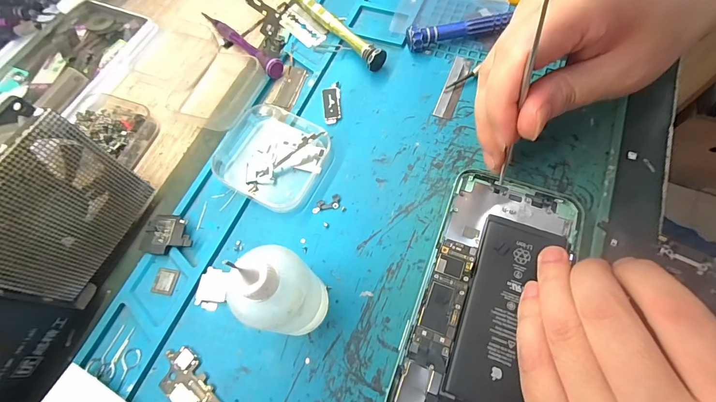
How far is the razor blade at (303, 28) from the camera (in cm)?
28.1
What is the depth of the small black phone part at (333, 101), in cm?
25.2
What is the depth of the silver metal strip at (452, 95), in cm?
25.0
